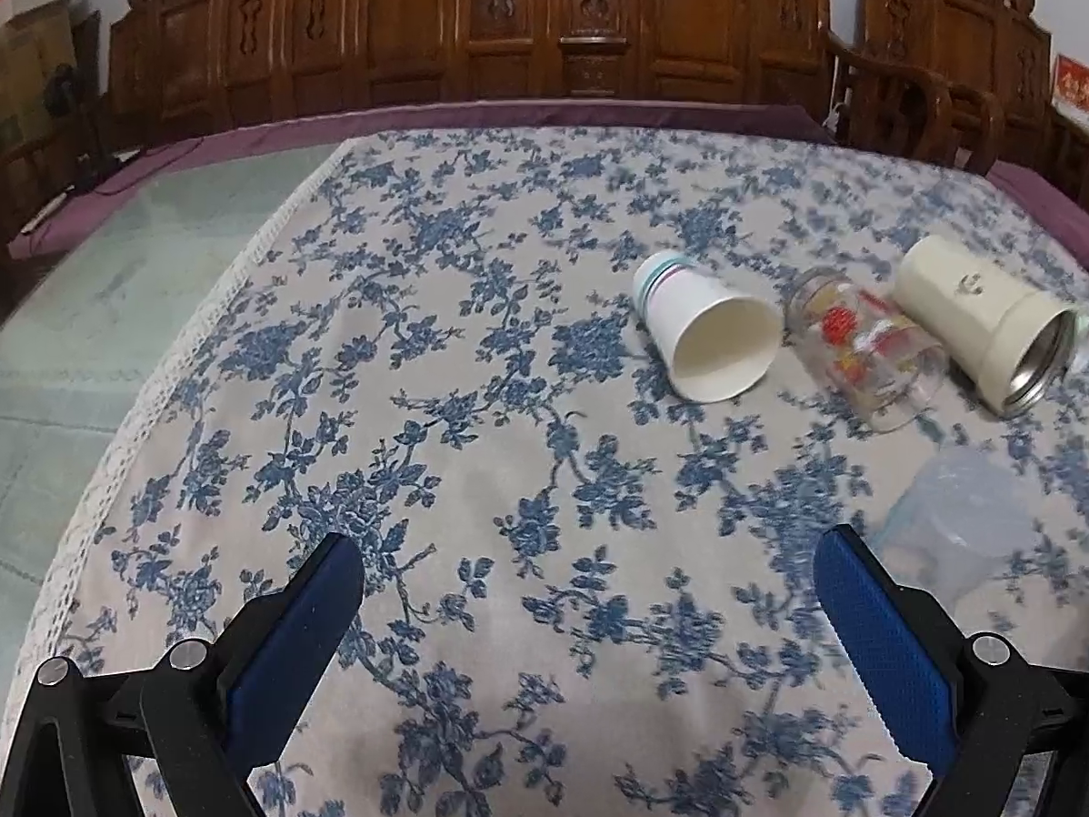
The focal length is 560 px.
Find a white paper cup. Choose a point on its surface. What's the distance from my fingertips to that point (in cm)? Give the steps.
Where the fingertips would meet: pixel (589, 522), depth ~ 13.1 cm
White paper cup: pixel (714, 335), depth ~ 30.6 cm
Ahead = object depth - fingertip depth = 30.6 - 13.1 = 17.5 cm
Right of the fingertips ~ 6.9 cm
Down from the fingertips ~ -5.8 cm
Distance = sqrt(ahead**2 + right**2 + down**2) = sqrt(17.5**2 + 6.9**2 + (-5.8)**2) = 19.7 cm
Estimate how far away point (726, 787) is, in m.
0.169
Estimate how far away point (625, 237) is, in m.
0.465
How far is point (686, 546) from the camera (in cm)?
25.4
